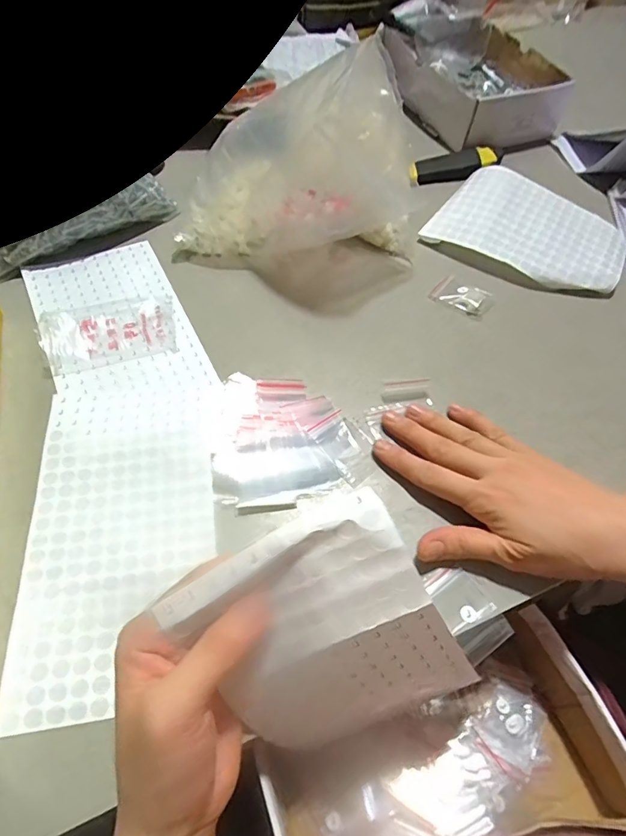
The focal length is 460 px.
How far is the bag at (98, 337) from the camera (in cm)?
41.9
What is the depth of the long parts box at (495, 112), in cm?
65.1
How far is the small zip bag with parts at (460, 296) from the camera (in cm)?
46.2
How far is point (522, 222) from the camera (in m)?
0.473
